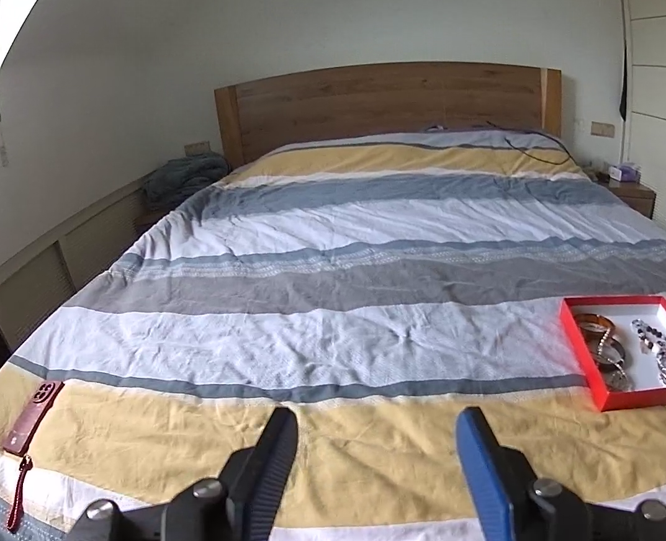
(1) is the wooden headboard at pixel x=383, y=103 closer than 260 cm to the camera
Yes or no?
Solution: Yes
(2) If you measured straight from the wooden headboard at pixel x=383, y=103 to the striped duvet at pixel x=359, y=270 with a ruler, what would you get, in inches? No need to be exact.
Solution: 56 in
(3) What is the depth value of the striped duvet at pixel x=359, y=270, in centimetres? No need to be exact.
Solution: 74 cm
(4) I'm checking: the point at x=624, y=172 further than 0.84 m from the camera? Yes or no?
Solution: Yes
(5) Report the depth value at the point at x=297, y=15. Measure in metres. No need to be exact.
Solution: 1.71 m
